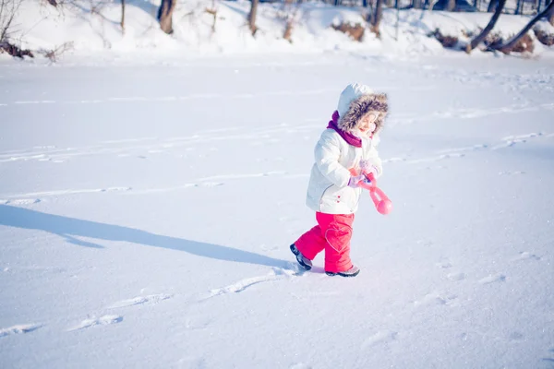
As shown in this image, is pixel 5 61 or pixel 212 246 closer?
pixel 212 246

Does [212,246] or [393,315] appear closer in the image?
[393,315]

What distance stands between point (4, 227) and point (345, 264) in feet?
7.19

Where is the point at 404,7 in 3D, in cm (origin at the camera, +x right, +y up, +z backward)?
(587, 812, -2152)

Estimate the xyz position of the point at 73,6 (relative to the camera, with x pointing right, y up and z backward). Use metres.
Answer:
(-5.10, 4.45, -11.74)

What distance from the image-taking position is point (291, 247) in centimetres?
273

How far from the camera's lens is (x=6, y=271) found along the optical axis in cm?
251

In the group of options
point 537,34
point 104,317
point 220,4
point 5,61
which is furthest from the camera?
point 537,34

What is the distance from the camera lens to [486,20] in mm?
17969

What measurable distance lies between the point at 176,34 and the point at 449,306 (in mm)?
11520

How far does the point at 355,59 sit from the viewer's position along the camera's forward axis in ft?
39.9

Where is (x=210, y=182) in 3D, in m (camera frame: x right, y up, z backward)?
(-0.57, 0.02, -4.00)

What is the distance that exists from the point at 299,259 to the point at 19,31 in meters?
9.84

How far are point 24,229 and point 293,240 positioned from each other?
5.69ft

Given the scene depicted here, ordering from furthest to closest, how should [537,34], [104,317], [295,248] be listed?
[537,34], [295,248], [104,317]

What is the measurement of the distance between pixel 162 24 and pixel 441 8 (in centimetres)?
1437

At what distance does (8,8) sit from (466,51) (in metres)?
12.9

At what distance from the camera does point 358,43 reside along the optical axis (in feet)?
48.0

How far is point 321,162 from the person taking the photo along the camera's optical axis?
7.88 feet

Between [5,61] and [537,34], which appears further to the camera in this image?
[537,34]

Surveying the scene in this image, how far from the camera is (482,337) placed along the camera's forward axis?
2121 mm

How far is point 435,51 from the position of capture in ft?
49.4

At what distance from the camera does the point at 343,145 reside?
2475 mm
